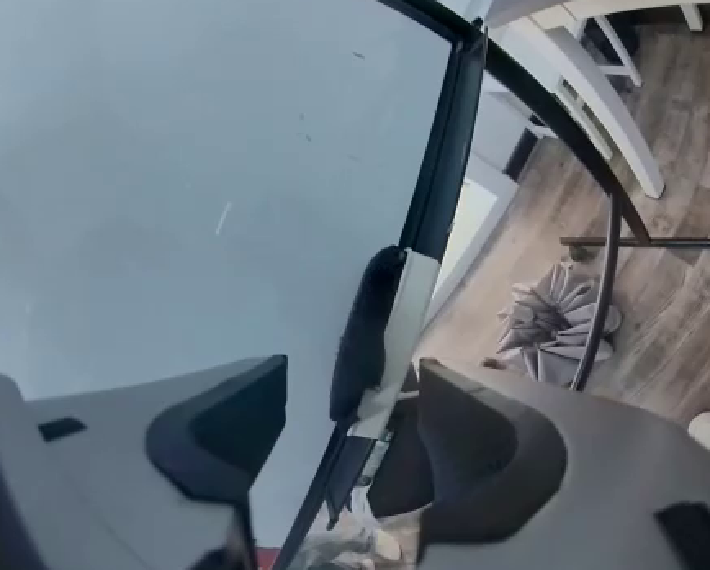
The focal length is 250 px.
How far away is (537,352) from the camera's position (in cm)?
63.2

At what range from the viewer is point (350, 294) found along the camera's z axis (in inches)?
7.44

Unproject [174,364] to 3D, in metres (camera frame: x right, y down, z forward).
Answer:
(-0.140, 0.067, 0.168)

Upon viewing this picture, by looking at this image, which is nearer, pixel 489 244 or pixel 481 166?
pixel 481 166

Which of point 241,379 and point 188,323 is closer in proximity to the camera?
point 241,379

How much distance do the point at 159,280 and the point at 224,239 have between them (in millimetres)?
60

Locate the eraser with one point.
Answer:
(373, 321)

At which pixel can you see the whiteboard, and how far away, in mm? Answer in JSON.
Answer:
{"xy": [154, 158], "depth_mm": 136}

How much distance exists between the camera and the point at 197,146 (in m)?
0.14

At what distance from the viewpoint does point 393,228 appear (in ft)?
0.62

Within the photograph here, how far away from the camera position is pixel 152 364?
0.16 meters

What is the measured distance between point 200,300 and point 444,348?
1.33m

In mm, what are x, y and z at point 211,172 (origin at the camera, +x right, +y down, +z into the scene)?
(-104, -78, 150)

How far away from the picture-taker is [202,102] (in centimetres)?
13.6

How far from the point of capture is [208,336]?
0.562 feet

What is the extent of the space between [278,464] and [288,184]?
0.24 metres

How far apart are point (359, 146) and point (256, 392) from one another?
17.5 cm

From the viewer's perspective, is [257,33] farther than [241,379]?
Yes

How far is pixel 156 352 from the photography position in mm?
163
